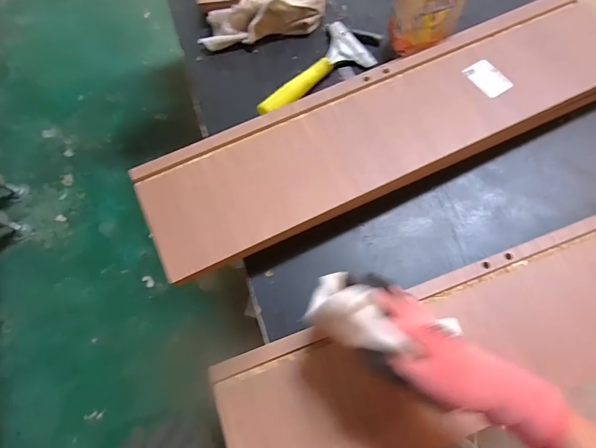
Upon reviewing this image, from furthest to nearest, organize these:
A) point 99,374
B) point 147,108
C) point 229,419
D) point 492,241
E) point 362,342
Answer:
point 147,108 → point 99,374 → point 492,241 → point 229,419 → point 362,342

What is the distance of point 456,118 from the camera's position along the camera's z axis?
48.8 centimetres

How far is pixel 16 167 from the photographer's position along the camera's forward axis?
5.283 ft

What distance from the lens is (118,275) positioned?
138.7 centimetres

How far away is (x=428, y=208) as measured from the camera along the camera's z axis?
0.503 meters

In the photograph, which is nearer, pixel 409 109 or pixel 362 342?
pixel 362 342

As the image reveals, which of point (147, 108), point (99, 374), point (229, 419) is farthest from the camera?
point (147, 108)

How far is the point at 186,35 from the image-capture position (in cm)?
67.1

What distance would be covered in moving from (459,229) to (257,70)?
420 millimetres

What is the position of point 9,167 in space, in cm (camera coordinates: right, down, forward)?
(-110.2, -21.0, 161.0)

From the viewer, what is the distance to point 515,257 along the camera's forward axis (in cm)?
44.0

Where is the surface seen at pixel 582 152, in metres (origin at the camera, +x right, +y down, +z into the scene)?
(0.410, -0.104, 0.497)

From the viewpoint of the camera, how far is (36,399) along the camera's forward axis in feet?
3.816

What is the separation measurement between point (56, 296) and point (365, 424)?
50.63 inches

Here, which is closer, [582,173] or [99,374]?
[582,173]

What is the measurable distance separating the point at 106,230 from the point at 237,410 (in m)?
1.279

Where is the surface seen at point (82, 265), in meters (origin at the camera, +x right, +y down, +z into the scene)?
(-0.757, 0.153, 1.425)

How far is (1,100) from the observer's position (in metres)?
1.740

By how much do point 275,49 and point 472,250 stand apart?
18.35 inches

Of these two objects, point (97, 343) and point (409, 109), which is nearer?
point (409, 109)

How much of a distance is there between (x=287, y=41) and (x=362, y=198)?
35.3 cm

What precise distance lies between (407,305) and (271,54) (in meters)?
0.505

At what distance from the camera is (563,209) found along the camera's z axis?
479 mm
